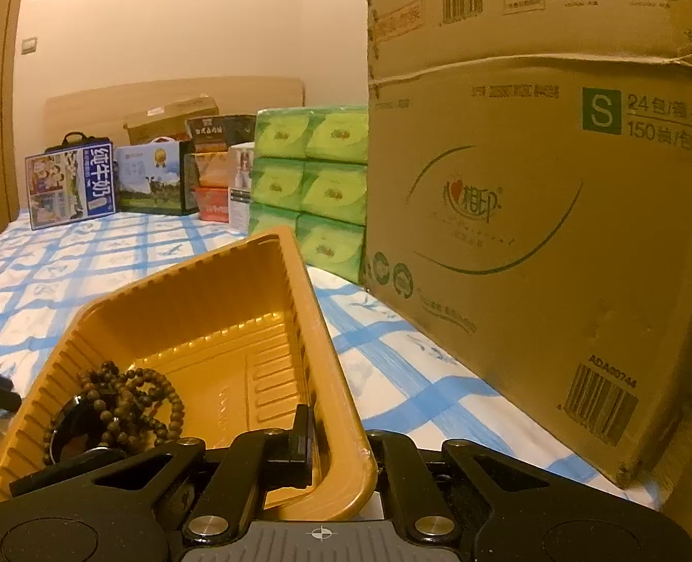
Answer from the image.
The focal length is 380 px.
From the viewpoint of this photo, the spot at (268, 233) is 29.4 centimetres away.
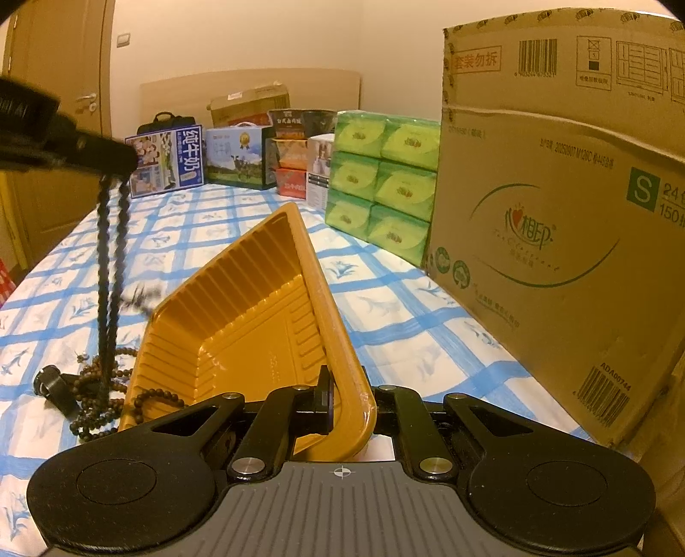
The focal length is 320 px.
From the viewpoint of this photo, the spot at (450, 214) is 43.6 centimetres away.
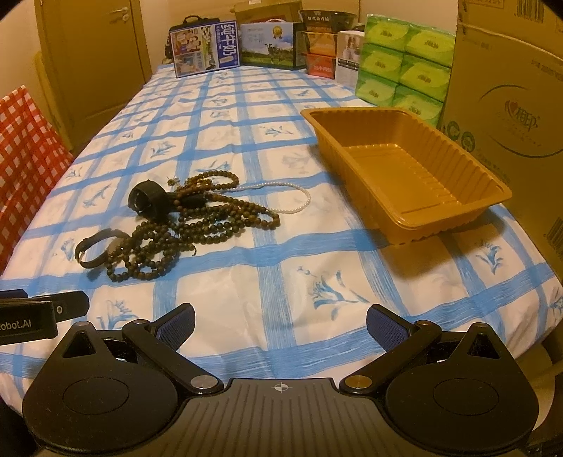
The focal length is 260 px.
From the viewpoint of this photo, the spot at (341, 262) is 26.4 centimetres away.
